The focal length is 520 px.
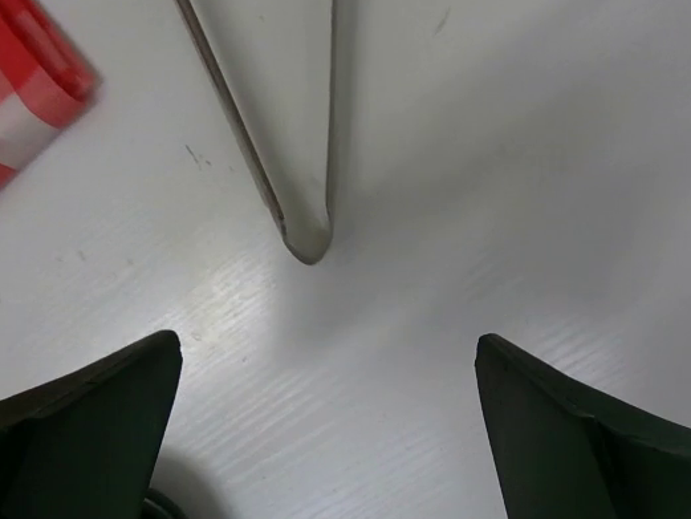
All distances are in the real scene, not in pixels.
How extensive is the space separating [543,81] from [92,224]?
0.688 ft

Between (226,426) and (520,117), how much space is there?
0.634ft

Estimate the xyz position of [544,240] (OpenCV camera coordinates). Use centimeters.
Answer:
(8.8, -0.8, 23.0)

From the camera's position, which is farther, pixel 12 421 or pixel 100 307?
pixel 100 307

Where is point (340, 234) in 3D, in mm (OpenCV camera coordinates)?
(-2, -11, 233)

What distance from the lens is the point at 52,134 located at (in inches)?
9.06

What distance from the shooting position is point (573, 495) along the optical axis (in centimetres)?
8.5

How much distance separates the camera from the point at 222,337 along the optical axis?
23.9 cm

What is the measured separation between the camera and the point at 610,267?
0.753 ft

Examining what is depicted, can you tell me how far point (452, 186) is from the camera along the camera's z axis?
0.754 feet

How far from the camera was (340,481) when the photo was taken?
24.2cm

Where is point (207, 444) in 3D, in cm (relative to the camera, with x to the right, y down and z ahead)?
(-6.6, 8.8, 24.4)

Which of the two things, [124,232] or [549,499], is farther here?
[124,232]

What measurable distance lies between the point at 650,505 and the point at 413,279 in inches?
6.78

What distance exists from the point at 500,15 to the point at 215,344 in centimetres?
19.1

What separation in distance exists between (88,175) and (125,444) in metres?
0.161

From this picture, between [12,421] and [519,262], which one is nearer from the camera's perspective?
[12,421]

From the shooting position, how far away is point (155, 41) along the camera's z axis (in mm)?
230

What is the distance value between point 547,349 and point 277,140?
0.153 metres

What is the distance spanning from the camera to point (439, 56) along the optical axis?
0.226m

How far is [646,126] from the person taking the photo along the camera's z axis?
8.83 inches
